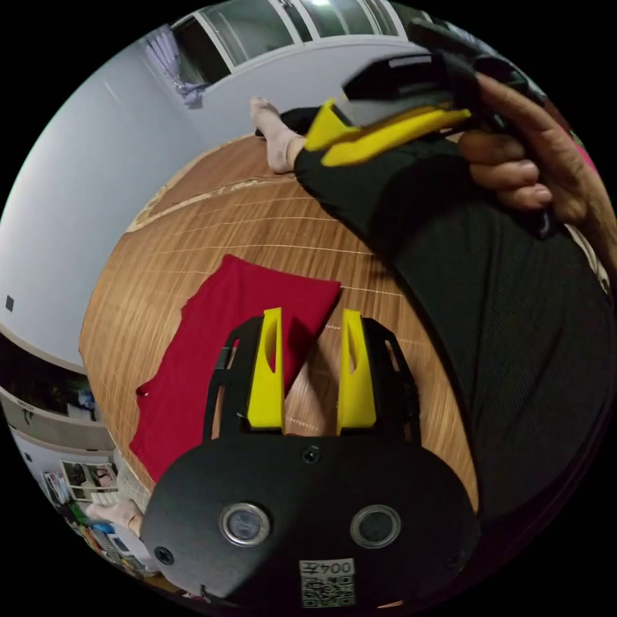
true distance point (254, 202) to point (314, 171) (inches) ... 6.8
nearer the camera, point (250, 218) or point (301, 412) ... point (301, 412)
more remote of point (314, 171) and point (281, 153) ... point (281, 153)
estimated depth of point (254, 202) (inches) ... 14.9
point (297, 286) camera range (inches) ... 9.9
